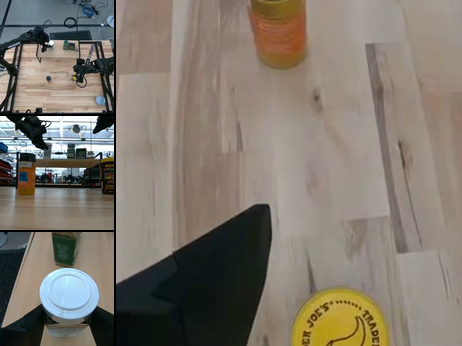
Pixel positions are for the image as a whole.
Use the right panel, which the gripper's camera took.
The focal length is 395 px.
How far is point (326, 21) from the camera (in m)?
0.38
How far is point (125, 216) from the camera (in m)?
0.31
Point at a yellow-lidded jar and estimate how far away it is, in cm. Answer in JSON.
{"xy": [340, 331], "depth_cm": 19.2}
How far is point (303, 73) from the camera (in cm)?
36.3
